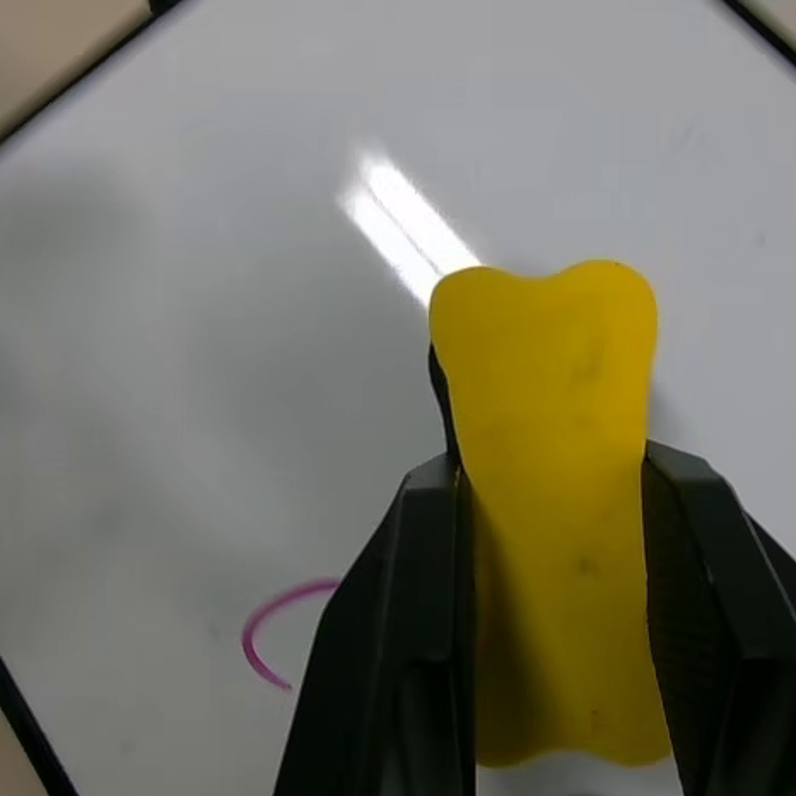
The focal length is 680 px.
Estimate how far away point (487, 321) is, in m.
0.097
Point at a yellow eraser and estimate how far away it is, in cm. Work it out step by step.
Pixel: (552, 515)
Endpoints: (542, 277), (556, 750)
Size in the image = √((556 − 542)² + (750 − 277)²) = 473 px
Physical size ≈ 6.5 cm
Distance from the camera = focal length × physical size / size in the image = 680 × 6.5 / 473 = 9.3 cm
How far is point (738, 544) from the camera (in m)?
0.071
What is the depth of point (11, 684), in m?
0.132
